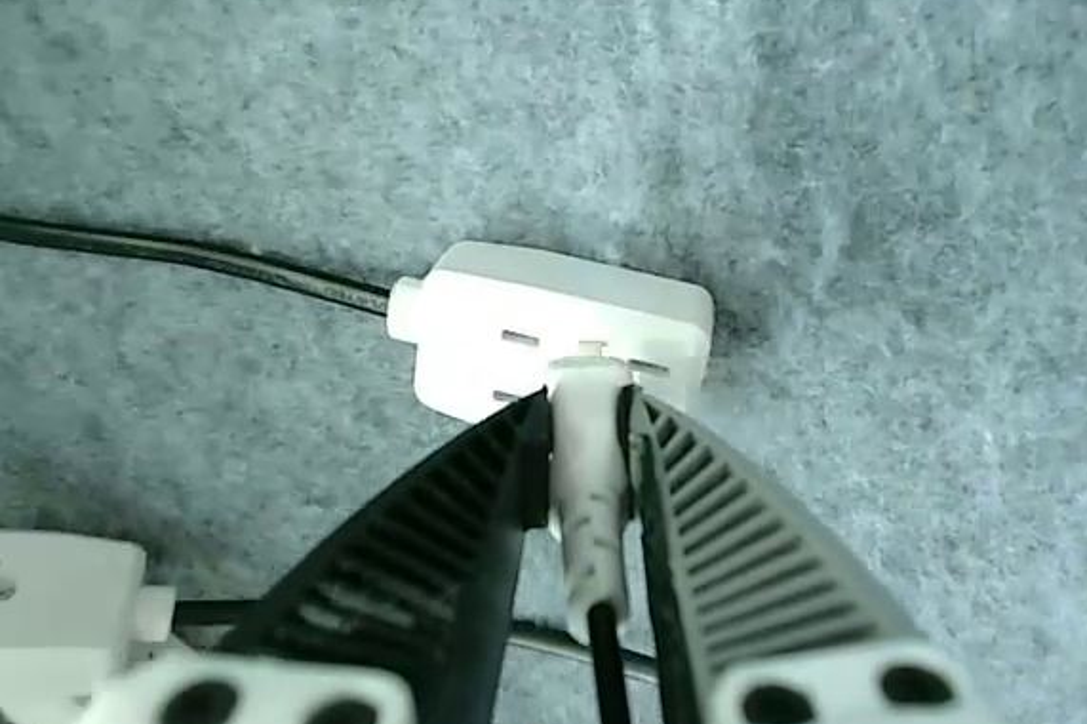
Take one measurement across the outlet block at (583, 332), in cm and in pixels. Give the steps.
Actual span ≈ 6.0 cm
Endpoints: (389, 332), (711, 332)
Apparent span = 711 − 389 = 322 px
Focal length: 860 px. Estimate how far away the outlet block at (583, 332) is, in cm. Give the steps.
Distance from the camera = focal length × actual span ÷ apparent span = 860 × 6.0 ÷ 322 = 16.0 cm
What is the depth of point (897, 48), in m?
0.14
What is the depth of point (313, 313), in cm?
17.8
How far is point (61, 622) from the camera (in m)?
0.17
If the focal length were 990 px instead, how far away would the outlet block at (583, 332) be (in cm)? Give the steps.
Distance from the camera = focal length × actual span ÷ apparent span = 990 × 6.0 ÷ 322 = 18.4 cm
